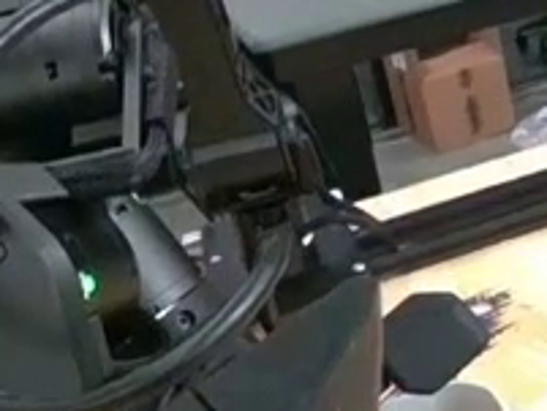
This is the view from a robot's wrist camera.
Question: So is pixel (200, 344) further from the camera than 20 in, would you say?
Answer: No.

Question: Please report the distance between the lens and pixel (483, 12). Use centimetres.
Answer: Depth: 106.0 cm.

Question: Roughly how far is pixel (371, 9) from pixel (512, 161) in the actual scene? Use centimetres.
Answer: The distance is about 34.0 cm.

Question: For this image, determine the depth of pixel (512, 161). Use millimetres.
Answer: It's roughly 839 mm from the lens.

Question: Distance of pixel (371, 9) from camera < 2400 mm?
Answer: Yes.

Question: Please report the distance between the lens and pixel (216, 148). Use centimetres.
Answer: Pixel (216, 148) sits about 31.7 cm away.

